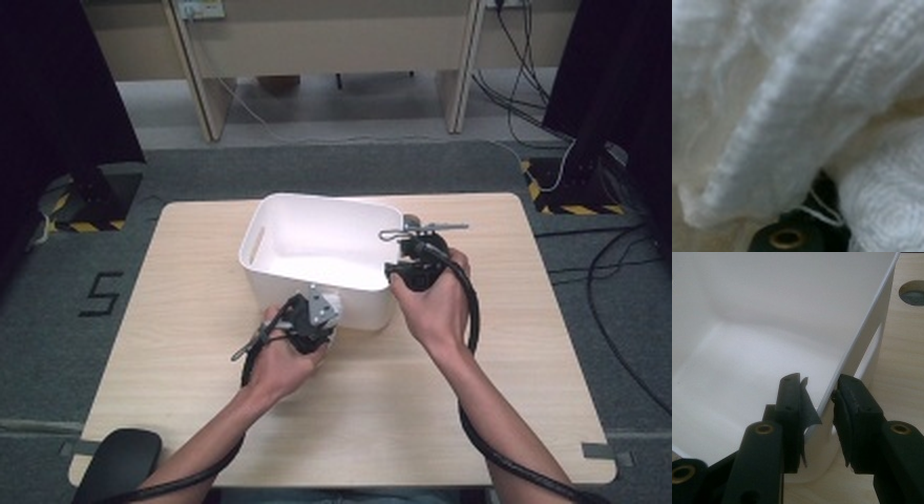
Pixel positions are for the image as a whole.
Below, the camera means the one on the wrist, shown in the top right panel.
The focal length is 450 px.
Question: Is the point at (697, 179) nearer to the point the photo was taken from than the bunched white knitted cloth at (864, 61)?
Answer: No.

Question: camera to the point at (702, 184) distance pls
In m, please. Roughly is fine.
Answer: 0.08 m from the camera.

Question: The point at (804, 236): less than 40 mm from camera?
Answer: No.

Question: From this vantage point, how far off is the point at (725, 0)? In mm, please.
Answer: Maybe 64 mm.

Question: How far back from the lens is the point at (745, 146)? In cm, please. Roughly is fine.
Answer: The depth is 7 cm.

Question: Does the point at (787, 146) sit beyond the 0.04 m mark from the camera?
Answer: Yes.

